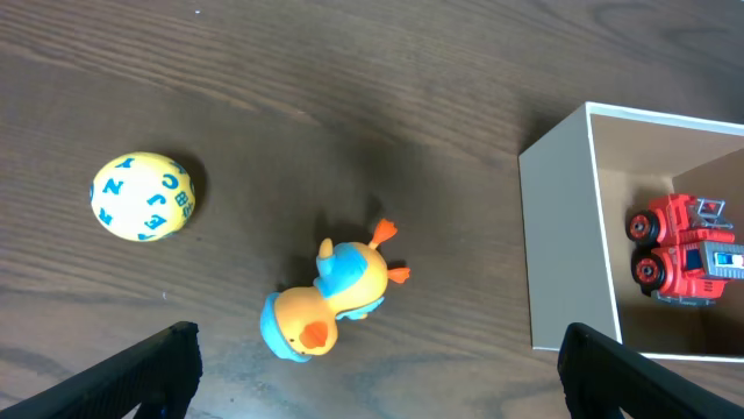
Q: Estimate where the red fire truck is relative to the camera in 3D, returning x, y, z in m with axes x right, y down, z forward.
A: (0.267, 0.052, 0.325)
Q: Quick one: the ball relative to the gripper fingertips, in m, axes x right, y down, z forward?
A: (-0.155, -0.039, 0.156)
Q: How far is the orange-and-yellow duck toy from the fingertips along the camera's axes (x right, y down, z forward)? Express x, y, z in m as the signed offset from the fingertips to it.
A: (-0.048, 0.035, 0.163)
